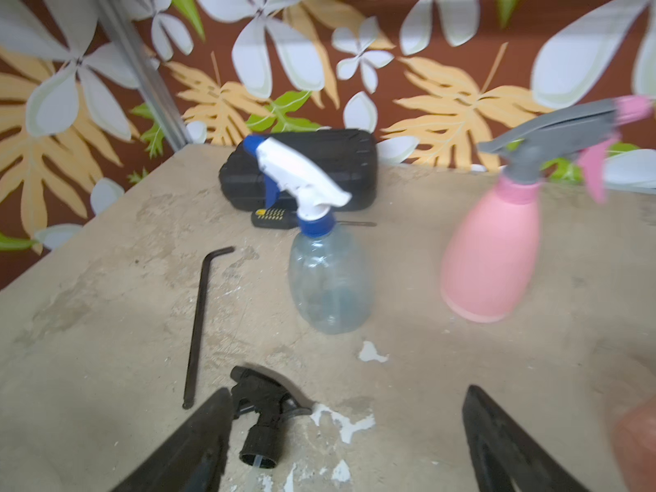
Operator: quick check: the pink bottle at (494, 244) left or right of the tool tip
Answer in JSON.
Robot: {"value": "right"}
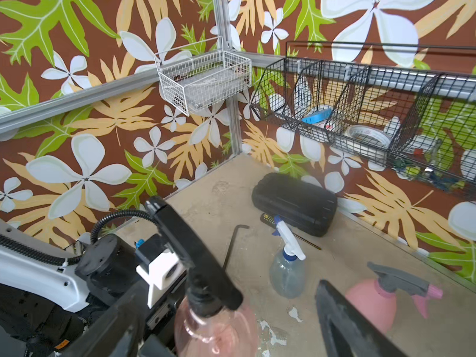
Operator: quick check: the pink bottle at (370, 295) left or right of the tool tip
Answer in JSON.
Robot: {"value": "right"}
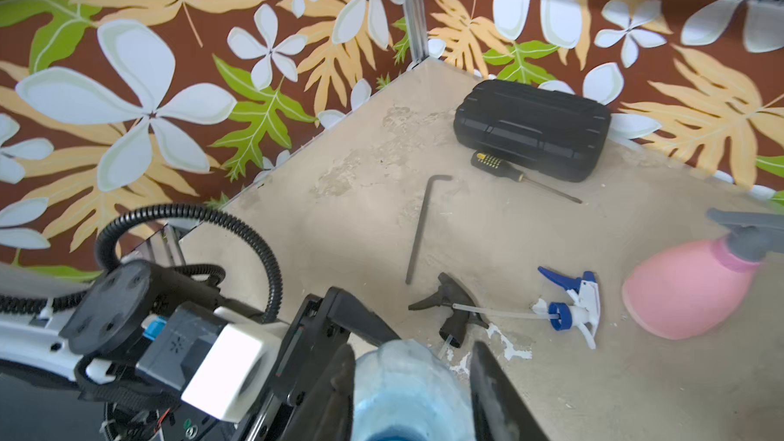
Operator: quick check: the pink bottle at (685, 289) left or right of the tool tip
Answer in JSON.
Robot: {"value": "right"}
